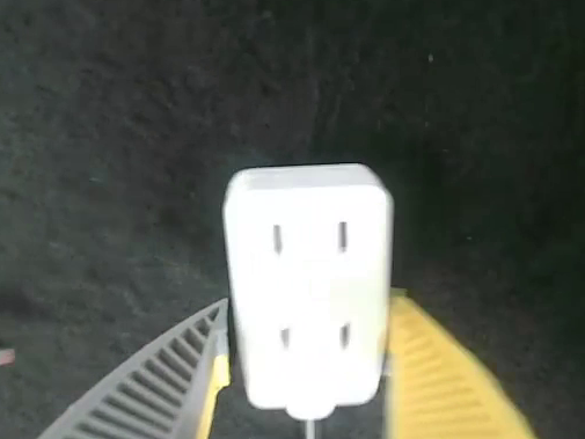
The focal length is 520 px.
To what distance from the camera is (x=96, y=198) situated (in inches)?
6.37

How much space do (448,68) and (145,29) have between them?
84 mm

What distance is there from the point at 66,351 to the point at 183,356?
9.2 centimetres

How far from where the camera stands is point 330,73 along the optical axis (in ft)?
0.484

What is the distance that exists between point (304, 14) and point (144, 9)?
0.045 m

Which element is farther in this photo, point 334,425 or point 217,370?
point 334,425

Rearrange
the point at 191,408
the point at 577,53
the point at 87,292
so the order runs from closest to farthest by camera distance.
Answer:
the point at 191,408 < the point at 577,53 < the point at 87,292

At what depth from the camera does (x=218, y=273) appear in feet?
0.540

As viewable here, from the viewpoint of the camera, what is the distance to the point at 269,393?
126 millimetres

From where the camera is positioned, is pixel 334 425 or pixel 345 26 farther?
pixel 334 425

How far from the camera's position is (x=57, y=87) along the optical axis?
15.7 centimetres

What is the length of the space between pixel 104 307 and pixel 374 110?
0.353ft

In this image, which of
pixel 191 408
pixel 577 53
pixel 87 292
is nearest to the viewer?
pixel 191 408

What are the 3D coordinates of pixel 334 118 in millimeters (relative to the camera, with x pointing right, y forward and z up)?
(12, 150, 28)

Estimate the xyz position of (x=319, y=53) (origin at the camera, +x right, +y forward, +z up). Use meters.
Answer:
(0.007, 0.146, 0.045)

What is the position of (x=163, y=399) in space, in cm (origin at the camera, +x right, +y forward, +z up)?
(-2.4, 9.6, -3.4)

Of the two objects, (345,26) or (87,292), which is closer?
(345,26)

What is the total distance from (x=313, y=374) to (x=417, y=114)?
7.7 centimetres

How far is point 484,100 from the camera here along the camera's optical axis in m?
0.145

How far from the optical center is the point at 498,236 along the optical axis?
0.507 feet

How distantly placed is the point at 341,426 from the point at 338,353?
0.069 meters

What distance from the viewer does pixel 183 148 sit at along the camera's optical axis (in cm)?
15.4

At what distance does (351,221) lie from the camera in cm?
11.1
